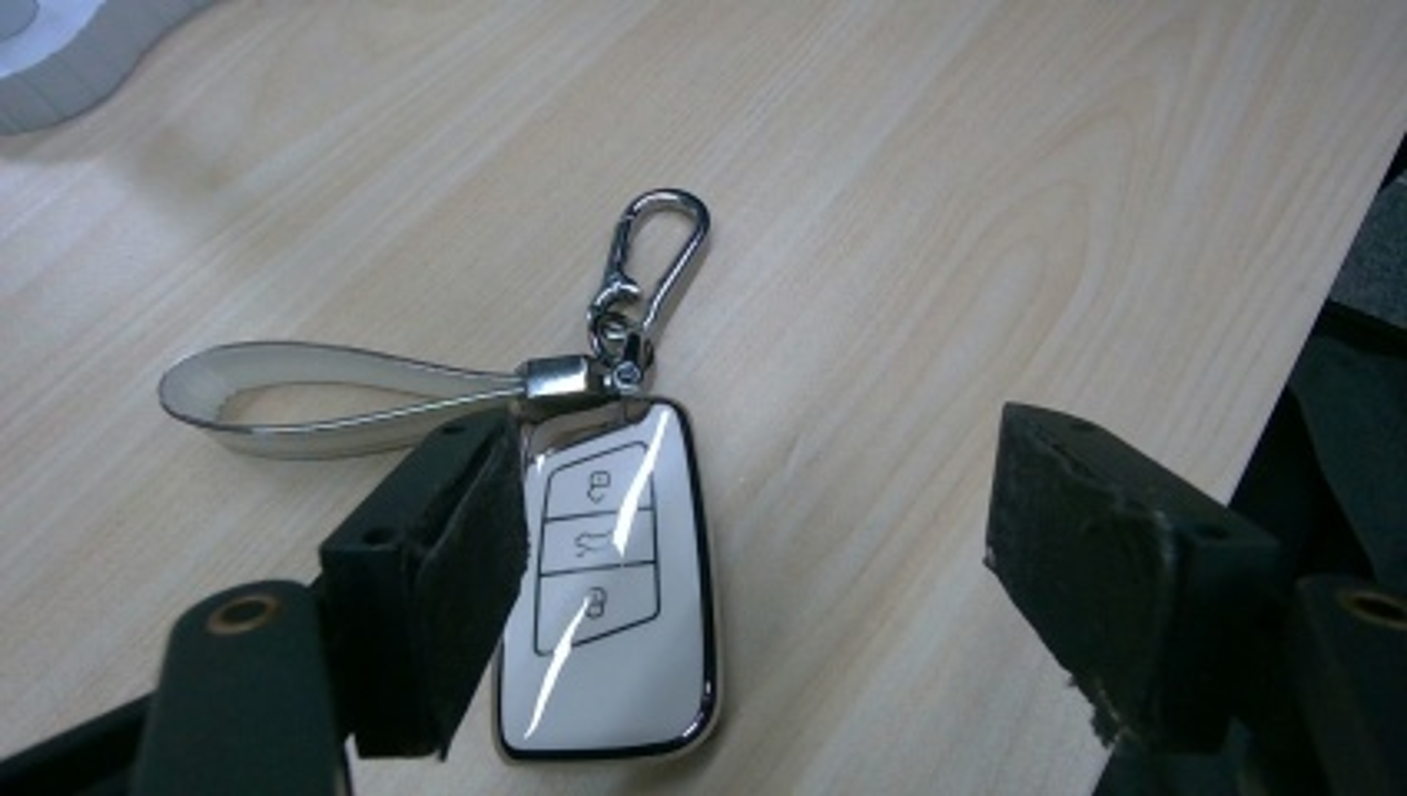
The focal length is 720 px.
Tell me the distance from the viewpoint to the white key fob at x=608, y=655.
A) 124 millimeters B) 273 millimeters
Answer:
A
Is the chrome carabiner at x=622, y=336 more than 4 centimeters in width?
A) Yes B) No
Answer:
B
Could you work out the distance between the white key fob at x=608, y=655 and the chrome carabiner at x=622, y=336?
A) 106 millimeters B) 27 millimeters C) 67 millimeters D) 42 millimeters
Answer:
C
